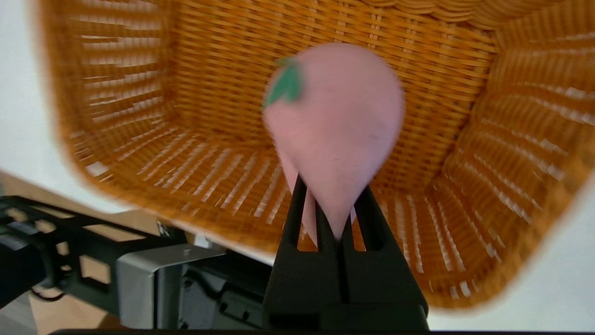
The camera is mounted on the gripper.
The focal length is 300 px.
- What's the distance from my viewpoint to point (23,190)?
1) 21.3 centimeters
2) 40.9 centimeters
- 2
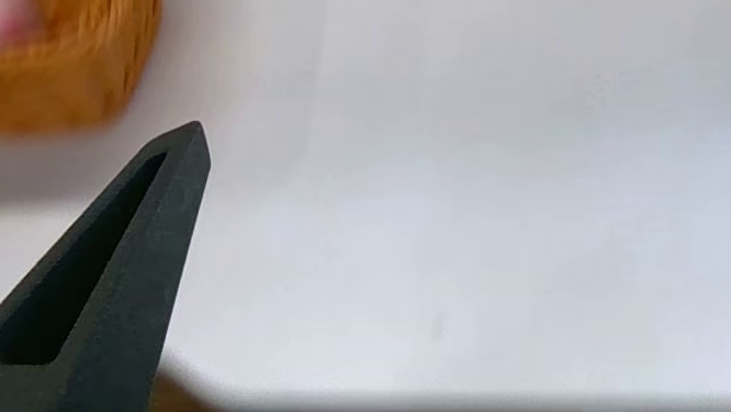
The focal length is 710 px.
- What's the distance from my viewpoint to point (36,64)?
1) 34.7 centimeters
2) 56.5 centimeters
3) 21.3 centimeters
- 1
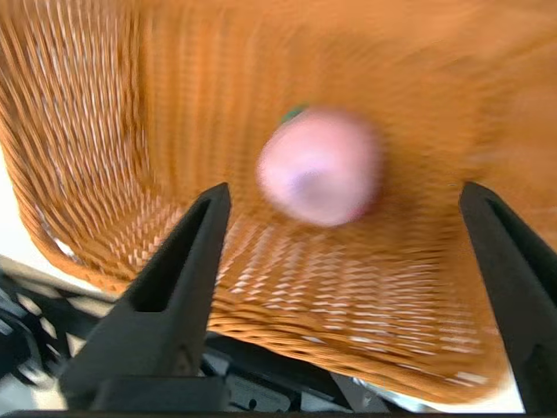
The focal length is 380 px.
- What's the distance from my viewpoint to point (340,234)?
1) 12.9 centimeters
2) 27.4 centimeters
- 2
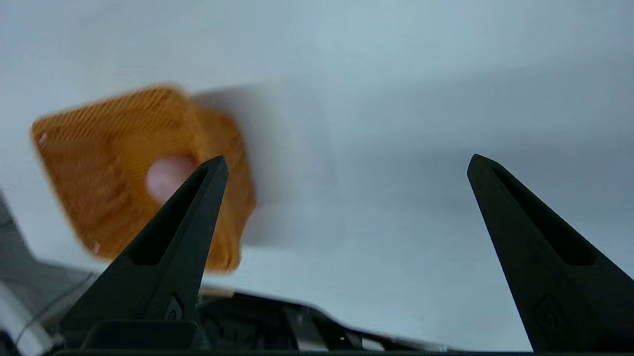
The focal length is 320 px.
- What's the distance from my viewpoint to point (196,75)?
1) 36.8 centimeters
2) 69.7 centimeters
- 1
